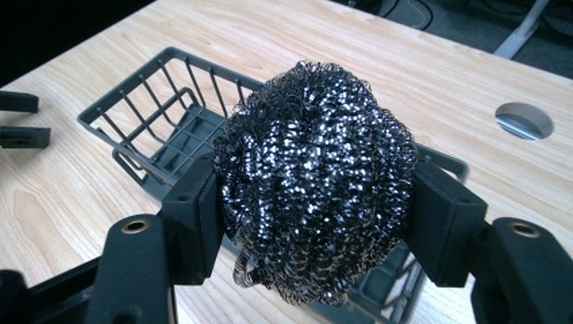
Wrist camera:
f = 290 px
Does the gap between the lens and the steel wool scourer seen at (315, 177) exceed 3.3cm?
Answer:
Yes.
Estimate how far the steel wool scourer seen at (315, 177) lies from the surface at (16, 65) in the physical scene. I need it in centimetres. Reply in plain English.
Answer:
The direct distance between the surface at (16, 65) and the steel wool scourer seen at (315, 177) works out to 65.4cm.
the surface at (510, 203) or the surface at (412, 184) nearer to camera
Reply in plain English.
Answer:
Between the surface at (510, 203) and the surface at (412, 184), the one more in the foreground is the surface at (412, 184).
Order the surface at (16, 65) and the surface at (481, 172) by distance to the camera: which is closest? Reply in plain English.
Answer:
Looking at the surface at (16, 65) and the surface at (481, 172), the camera sits closer to the surface at (481, 172).
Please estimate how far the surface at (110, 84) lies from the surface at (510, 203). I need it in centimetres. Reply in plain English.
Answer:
The segment joining the surface at (110, 84) and the surface at (510, 203) has a length of 46.1cm.
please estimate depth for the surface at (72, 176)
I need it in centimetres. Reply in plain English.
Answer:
The camera is separated from the surface at (72, 176) by 30.5cm.
